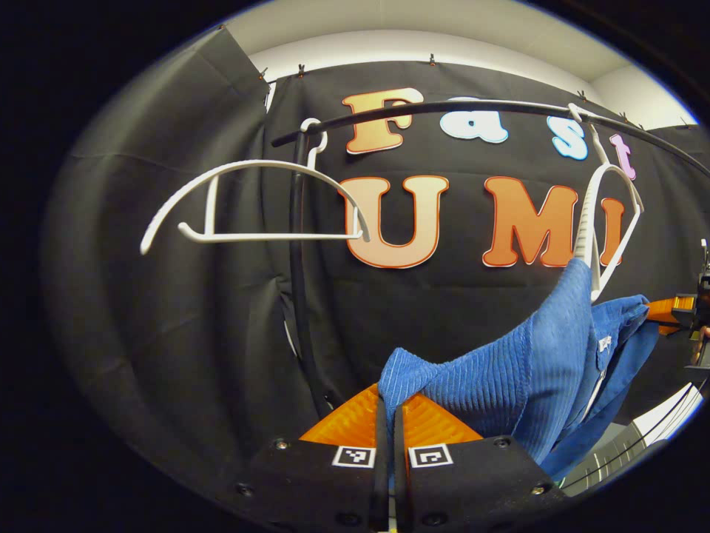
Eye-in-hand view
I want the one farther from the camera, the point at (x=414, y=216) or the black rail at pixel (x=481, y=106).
the point at (x=414, y=216)
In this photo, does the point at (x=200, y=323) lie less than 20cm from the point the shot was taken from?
no
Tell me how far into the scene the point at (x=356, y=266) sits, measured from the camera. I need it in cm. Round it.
73cm
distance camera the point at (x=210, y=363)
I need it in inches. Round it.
19in
